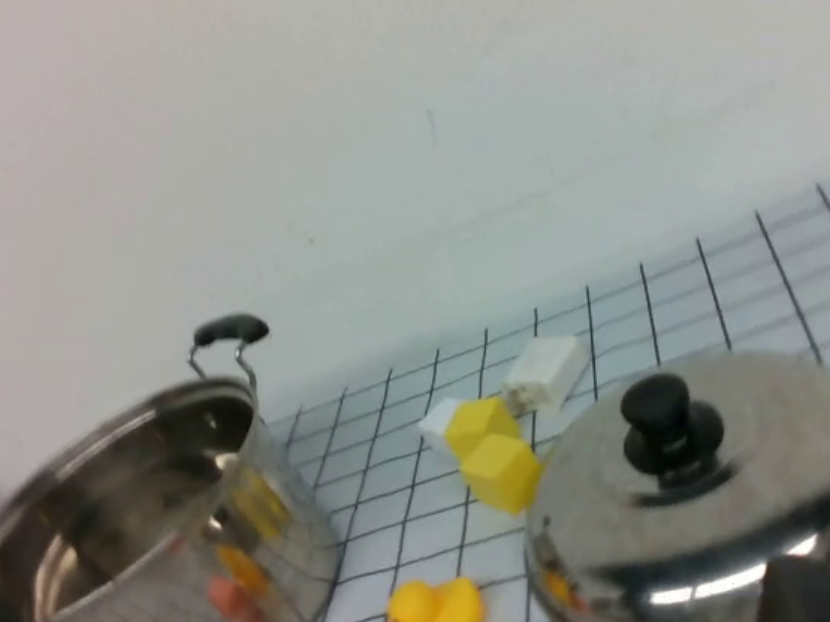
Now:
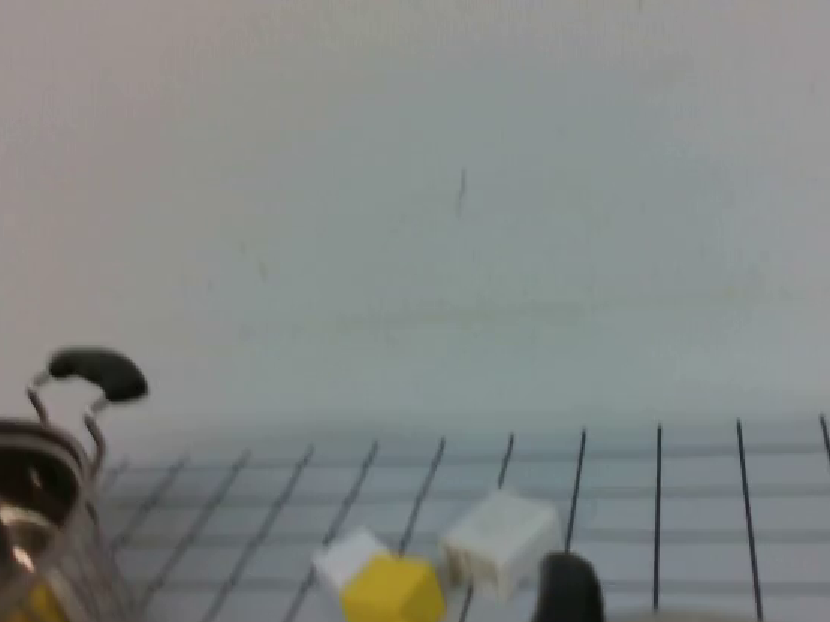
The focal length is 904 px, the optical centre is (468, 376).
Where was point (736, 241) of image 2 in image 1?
[648, 105]
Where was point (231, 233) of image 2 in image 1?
[282, 227]
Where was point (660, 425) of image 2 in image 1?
[641, 262]
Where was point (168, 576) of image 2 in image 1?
[322, 478]
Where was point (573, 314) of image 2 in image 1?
[549, 201]
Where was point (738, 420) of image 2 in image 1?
[696, 238]
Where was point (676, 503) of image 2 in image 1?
[662, 308]
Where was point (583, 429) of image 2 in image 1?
[586, 286]
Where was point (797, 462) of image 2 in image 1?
[744, 251]
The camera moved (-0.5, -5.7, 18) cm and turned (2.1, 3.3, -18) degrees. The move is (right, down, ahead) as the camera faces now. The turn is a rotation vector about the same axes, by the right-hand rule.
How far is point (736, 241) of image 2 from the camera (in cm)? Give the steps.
Same point in image 1: (648, 105)
Lens distortion: small
With the camera's turn undone = (648, 105) rotated by (-2.1, -3.3, 18) degrees = (662, 202)
Shift in x = 662 − 736 = -74 px
Pixels from centre = 662 − 468 = 194 px
Depth = (focal length × move right − pixels from centre × move ahead) ÷ shift = (904 × (-0.5) − 194 × 18) ÷ (-74) = (-452 − 3492) ÷ (-74) = -3944 ÷ (-74) = 53.3 cm
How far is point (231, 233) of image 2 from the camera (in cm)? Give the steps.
Same point in image 1: (282, 227)
Lens distortion: small
With the camera's turn undone = (282, 227) rotated by (-2.1, -3.3, 18) degrees = (280, 200)
Shift in x = 280 − 231 = 49 px
Pixels from centre = 280 − 468 = -188 px
Depth = (focal length × move right − pixels from centre × move ahead) ÷ shift = (904 × (-0.5) − (-188) × 18) ÷ 49 = (-452 − (-3384)) ÷ 49 = 2932 ÷ 49 = 59.8 cm
